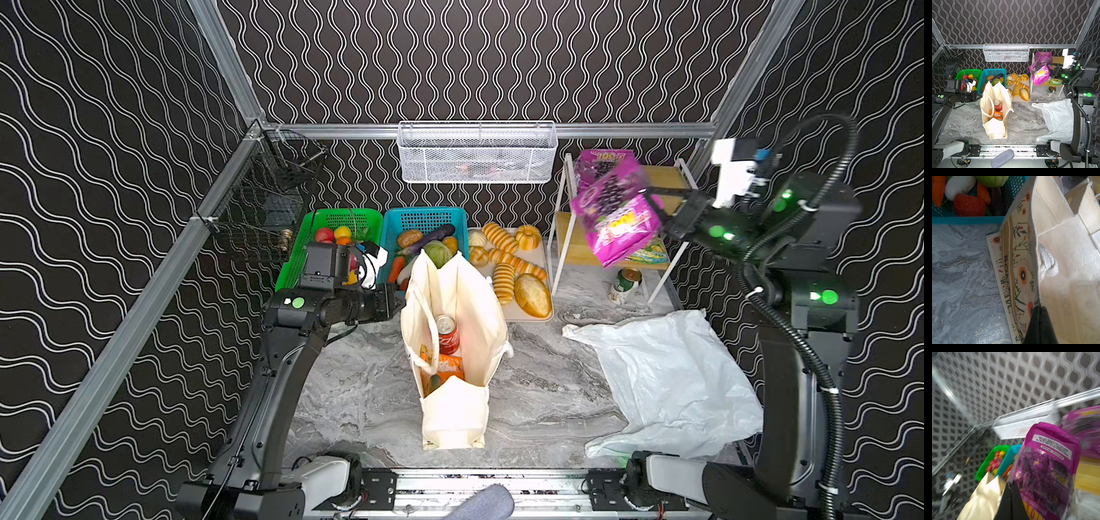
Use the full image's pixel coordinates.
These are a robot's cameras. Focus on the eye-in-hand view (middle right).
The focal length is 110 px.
Next, the distance between the blue basket near (938, 219) and the spot at (1035, 295).
Answer:
About 240 millimetres
closest to cam between the spot at (1035, 295) and the blue basket near (938, 219)?
Answer:
The spot at (1035, 295)
Which is at less depth: the spot at (999, 317) or the spot at (1093, 268)?
Answer:
The spot at (1093, 268)
Looking at this photo, what's the depth of the spot at (981, 236)?
Answer:
About 370 millimetres
Can you measure the spot at (981, 236) to the spot at (991, 325)?
Answer:
About 246 millimetres
distance from camera to the spot at (977, 280)?
Answer:
About 354 millimetres
Work out how far the spot at (987, 206) is from the camera's viewpoint.
Answer:
About 355 millimetres
